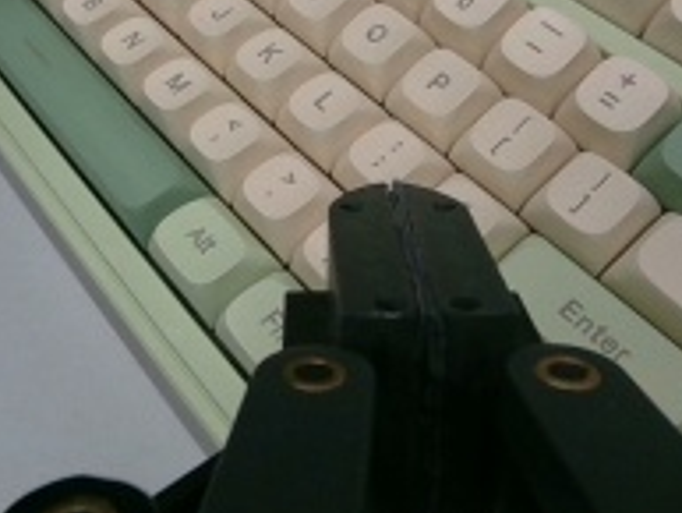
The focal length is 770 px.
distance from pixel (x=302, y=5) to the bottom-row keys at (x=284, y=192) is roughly five centimetres
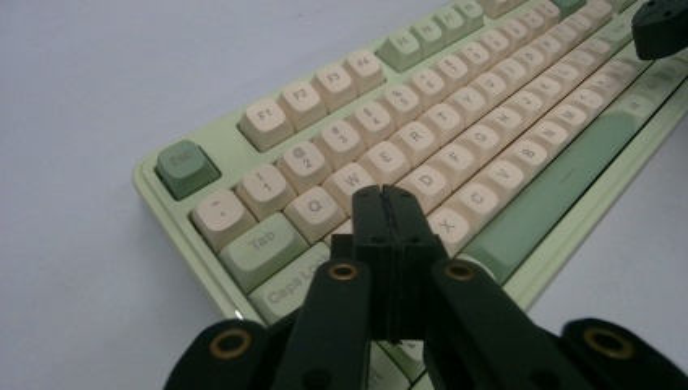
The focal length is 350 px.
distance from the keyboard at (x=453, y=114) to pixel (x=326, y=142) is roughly six centimetres
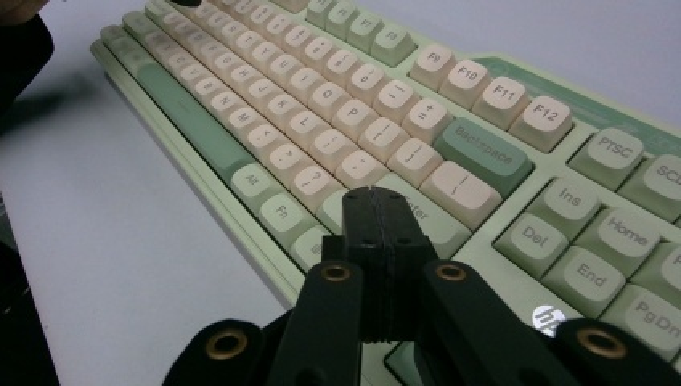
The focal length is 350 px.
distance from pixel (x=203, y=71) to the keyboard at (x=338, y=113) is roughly nine centimetres
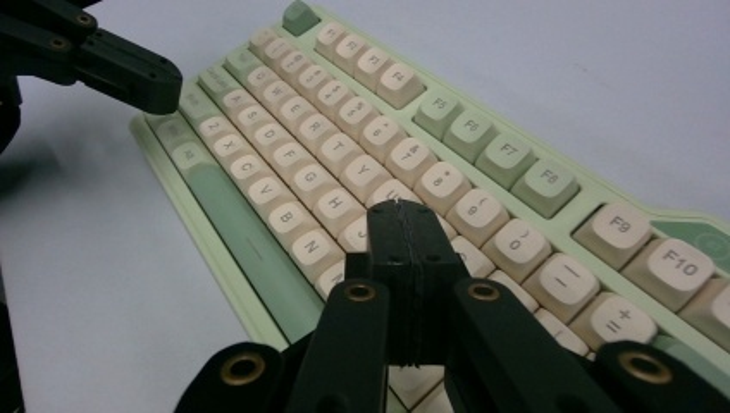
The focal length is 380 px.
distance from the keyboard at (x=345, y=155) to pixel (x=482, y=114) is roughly six centimetres
